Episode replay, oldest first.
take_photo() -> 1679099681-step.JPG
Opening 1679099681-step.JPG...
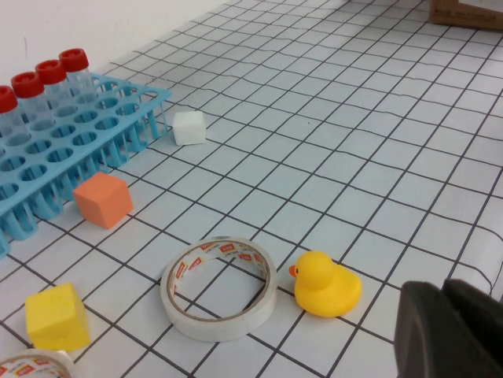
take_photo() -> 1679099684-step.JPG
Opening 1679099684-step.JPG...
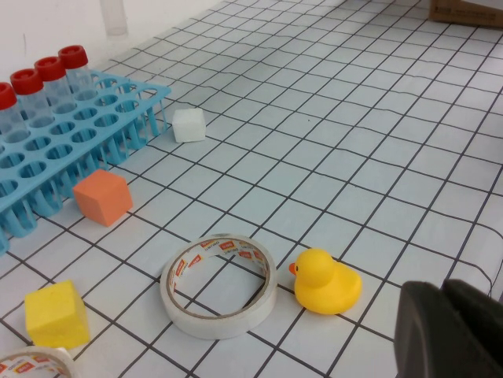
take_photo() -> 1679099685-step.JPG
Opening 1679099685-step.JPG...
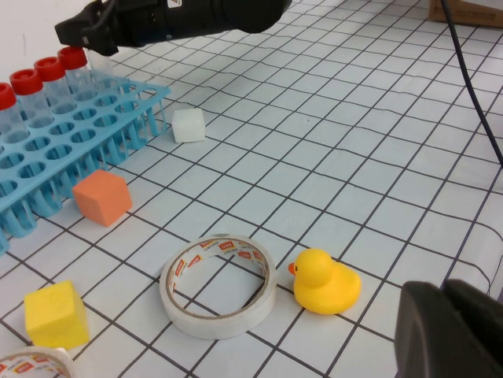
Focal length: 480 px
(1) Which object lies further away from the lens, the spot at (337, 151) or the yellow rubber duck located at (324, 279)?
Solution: spot at (337, 151)
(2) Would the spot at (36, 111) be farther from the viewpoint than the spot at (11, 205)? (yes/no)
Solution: Yes.
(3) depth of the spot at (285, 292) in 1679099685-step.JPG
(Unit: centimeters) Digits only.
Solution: 38.3
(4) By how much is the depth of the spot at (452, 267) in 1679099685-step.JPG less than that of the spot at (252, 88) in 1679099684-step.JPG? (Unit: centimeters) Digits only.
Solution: 29.0
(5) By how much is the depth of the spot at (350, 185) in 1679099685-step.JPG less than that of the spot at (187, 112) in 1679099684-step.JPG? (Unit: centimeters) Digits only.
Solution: 9.0
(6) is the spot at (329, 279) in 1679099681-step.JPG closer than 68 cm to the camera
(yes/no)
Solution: Yes.
